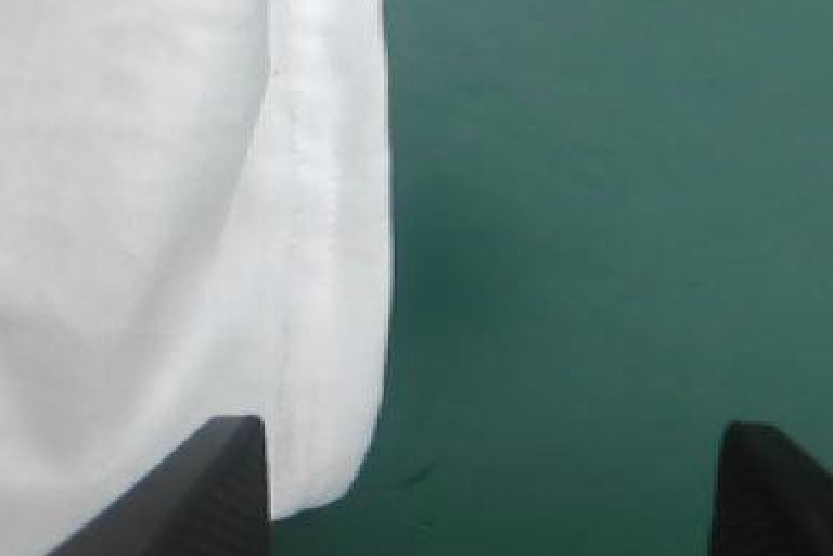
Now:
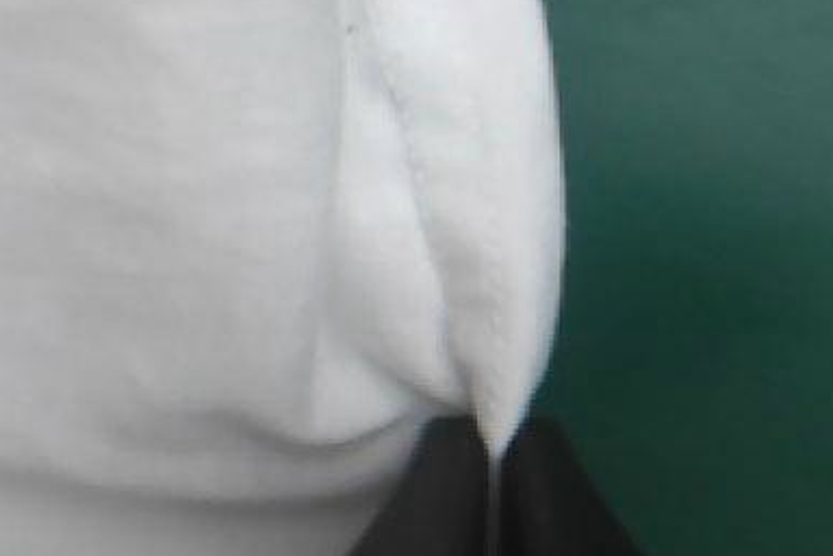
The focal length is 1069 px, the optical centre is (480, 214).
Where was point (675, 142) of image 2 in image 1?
[491, 165]
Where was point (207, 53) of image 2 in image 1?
[230, 87]
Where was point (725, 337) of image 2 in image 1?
[515, 287]
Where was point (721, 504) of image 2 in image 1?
[510, 397]
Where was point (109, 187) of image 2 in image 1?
[160, 162]
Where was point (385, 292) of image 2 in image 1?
[319, 233]
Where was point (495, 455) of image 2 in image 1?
on the gripper
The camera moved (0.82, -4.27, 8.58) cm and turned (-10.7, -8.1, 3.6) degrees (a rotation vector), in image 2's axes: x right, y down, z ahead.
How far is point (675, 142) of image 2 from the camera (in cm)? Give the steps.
Match in image 1: (491, 165)
Lens distortion: small
With the camera's turn undone = (491, 165) rotated by (10.7, 8.1, -3.6) degrees = (636, -47)
Shift in y = -47 - 142 = -189 px
Pixels from centre = -47 - 214 = -261 px
Depth = (focal length * move down - pixels from centre * move ahead) / shift = (1069 * (-4.27) - (-261) * 8.58) / (-189) = (-4564.63 - (-2239.38)) / (-189) = -2325.25 / (-189) = 12.3 cm
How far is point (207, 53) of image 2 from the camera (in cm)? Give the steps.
Match in image 1: (230, 87)
Lens distortion: small
With the camera's turn undone = (230, 87) rotated by (10.7, 8.1, -3.6) degrees = (365, -105)
Shift in x = 365 - 207 = 158 px
Pixels from centre = 365 - 480 = -115 px
Depth = (focal length * move right - pixels from centre * move ahead) / shift = (1069 * 0.82 - (-115) * 8.58) / 158 = (876.58 - (-986.7)) / 158 = 1863.28 / 158 = 11.8 cm
